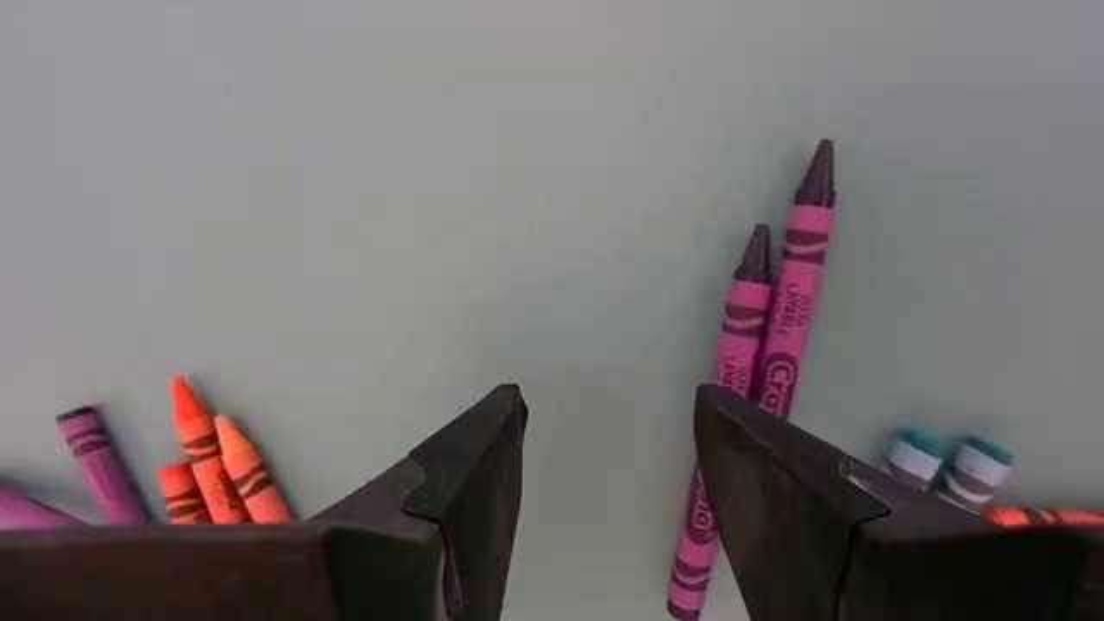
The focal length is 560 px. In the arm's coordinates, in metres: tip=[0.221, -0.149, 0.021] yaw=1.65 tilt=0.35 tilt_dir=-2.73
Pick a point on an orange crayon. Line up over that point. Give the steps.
Orange crayon: at (266, 506)
Spot straight below the gripper: (611, 399)
Gap right in the picture ≈ -0.091 m
Gap up in the picture ≈ -0.032 m
Picture right, in the arm's axes = (cos(yaw), sin(yaw)) = (cos(1.65), sin(1.65)) = (-0.079, 0.997)
Picture up, in the arm's axes = (-sin(yaw), cos(yaw)) = (-0.997, -0.079)
Move = gap right × picture right + gap up × picture up = -0.091 × (-0.079, 0.997) + (-0.032) × (-0.997, -0.079) = (0.039, -0.088) m
Target = tip + move = (0.221, -0.149) + (0.039, -0.088) = (0.260, -0.237) m
Length of the move = √(0.039² + (-0.088)²) = 0.096 m
Already lined up (within 0.02 m)? 0.096 ≥ 0.02, so no
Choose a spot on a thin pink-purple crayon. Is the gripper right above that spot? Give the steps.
Thin pink-purple crayon: at (749, 292)
Spot straight below the gripper: (611, 399)
Gap right in the picture ≈ 0.029 m
Gap up in the picture ≈ 0.025 m
Picture right, in the arm's axes = (cos(yaw), sin(yaw)) = (cos(1.65), sin(1.65)) = (-0.079, 0.997)
Picture up, in the arm's axes = (-sin(yaw), cos(yaw)) = (-0.997, -0.079)
Move = gap right × picture right + gap up × picture up = 0.029 × (-0.079, 0.997) + 0.025 × (-0.997, -0.079) = (-0.027, 0.027) m
Target = tip + move = (0.221, -0.149) + (-0.027, 0.027) = (0.194, -0.122) m
Length of the move = √((-0.027)² + 0.027²) = 0.038 m
Lined up (within 0.02 m)? 0.038 ≥ 0.02, so no
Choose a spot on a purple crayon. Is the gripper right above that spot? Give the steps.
Purple crayon: at (81, 425)
Spot straight below the gripper: (611, 399)
Gap right in the picture ≈ -0.149 m
Gap up in the picture ≈ -0.012 m
Picture right, in the arm's axes = (cos(yaw), sin(yaw)) = (cos(1.65), sin(1.65)) = (-0.079, 0.997)
Picture up, in the arm's axes = (-sin(yaw), cos(yaw)) = (-0.997, -0.079)
Move = gap right × picture right + gap up × picture up = -0.149 × (-0.079, 0.997) + (-0.012) × (-0.997, -0.079) = (0.024, -0.148) m
Target = tip + move = (0.221, -0.149) + (0.024, -0.148) = (0.245, -0.297) m
Length of the move = √(0.024² + (-0.148)²) = 0.150 m
Lined up (within 0.02 m)? 0.150 ≥ 0.02, so no
